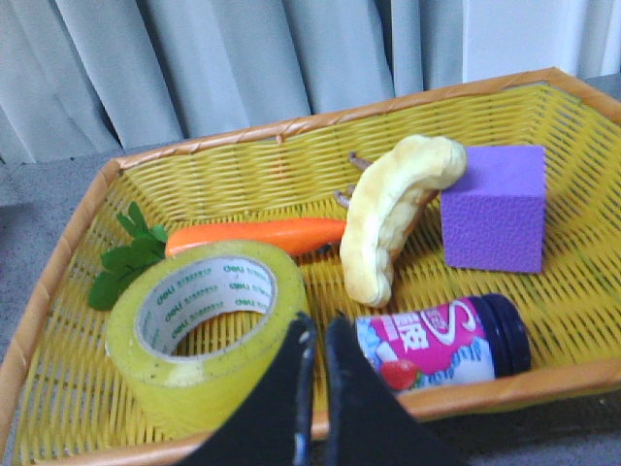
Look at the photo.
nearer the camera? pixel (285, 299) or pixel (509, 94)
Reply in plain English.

Pixel (285, 299) is closer to the camera.

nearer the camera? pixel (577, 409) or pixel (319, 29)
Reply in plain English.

Pixel (577, 409) is closer to the camera.

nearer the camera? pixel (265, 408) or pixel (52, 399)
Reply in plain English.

Pixel (265, 408) is closer to the camera.

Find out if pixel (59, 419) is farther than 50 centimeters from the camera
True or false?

false

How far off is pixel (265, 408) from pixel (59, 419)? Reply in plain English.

My estimate is 21.6 centimeters.

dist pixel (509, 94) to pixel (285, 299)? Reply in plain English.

roughly 27.7 centimeters

